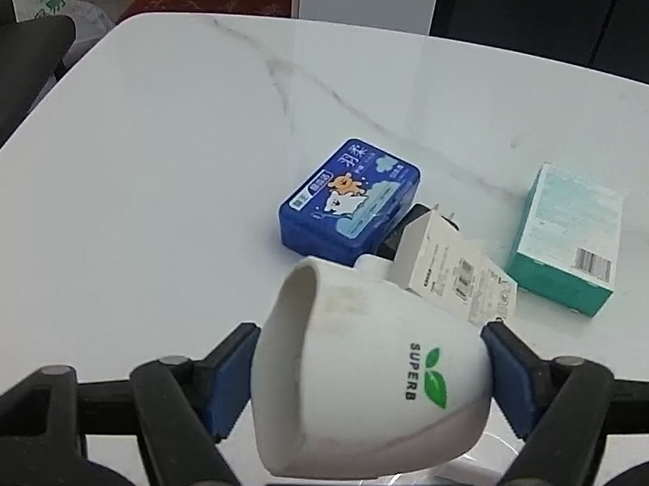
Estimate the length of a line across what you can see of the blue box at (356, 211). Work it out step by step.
Actual size: about 6.2 cm
Opposite edges: (313, 175), (385, 235)
Apparent size = sqrt((385 - 313)^2 + (235 - 175)^2) = 94 px
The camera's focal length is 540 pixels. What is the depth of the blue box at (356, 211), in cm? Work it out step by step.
Distance = focal length * actual size / apparent size = 540 * 6.2 / 94 = 35.6 cm
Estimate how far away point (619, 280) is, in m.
0.364
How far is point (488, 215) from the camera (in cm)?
38.9
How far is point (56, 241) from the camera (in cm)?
32.0
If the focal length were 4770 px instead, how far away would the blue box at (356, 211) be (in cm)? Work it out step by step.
Distance = focal length * actual size / apparent size = 4770 * 6.2 / 94 = 314.6 cm
